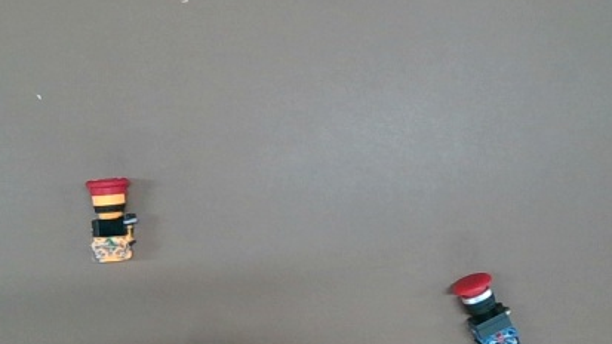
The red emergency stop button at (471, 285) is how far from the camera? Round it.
54 cm

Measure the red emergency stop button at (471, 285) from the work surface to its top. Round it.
3 cm

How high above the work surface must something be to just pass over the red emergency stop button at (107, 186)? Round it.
3 cm

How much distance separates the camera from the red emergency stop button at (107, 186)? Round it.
52 cm

